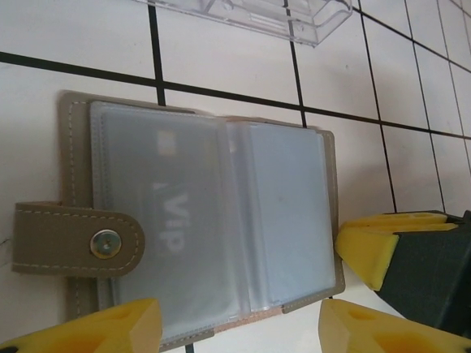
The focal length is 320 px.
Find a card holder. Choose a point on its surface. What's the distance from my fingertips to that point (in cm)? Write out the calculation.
Where the fingertips would meet: at (240, 313), depth ≈ 9.4 cm
Card holder: at (140, 160), depth ≈ 12.9 cm
Forward = object depth - fingertip depth = 12.9 - 9.4 = 3.5 cm
Right of the fingertips ≈ -4.0 cm
Down from the fingertips ≈ -4.9 cm
Straight-line distance = √(forward² + right² + down²) = √(3.5² + (-4.0)² + (-4.9)²) = 7.2 cm
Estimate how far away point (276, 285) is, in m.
0.162
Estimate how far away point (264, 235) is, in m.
0.162
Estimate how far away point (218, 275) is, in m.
0.143
